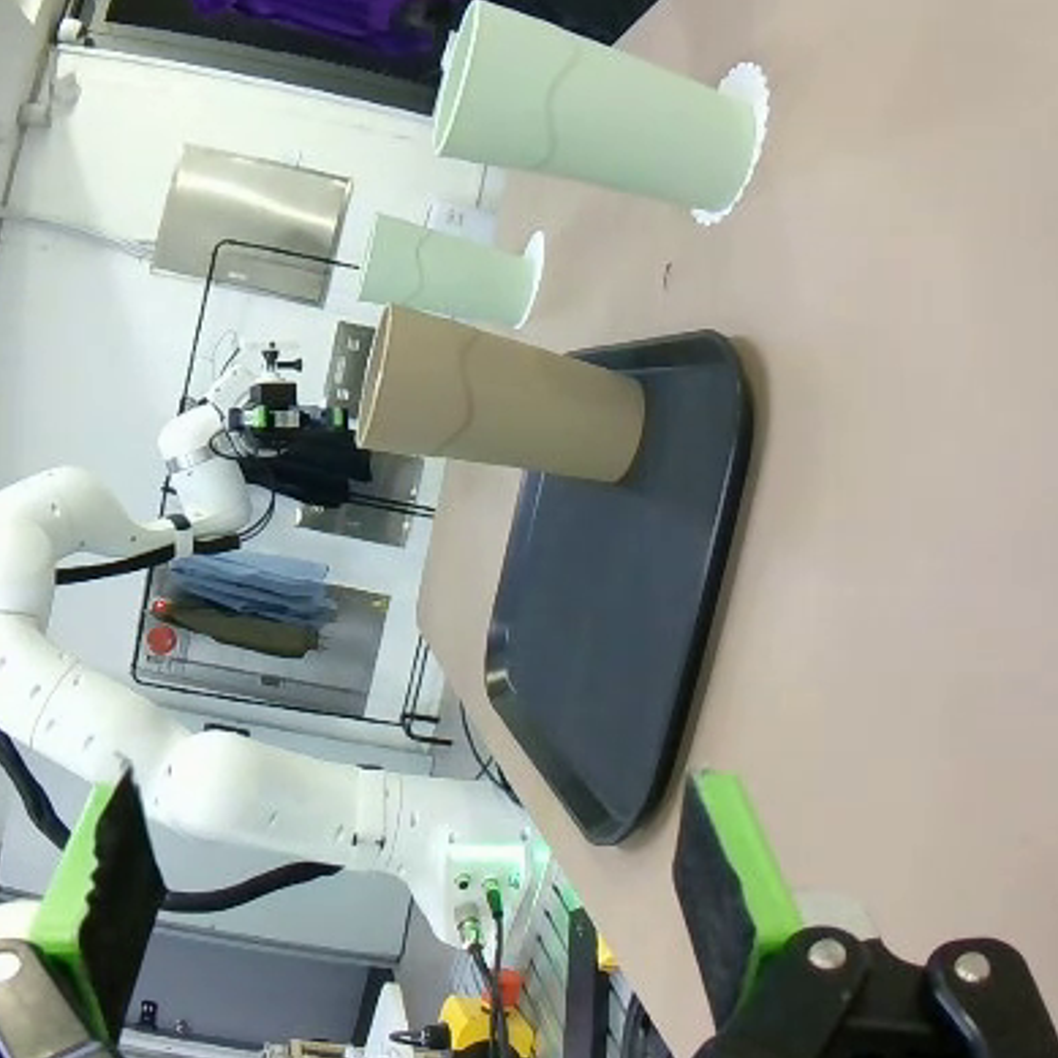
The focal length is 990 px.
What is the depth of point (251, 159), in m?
4.207
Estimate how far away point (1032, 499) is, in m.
0.246
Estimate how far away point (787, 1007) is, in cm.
8.0
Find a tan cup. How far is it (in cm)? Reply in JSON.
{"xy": [458, 390], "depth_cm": 53.2}
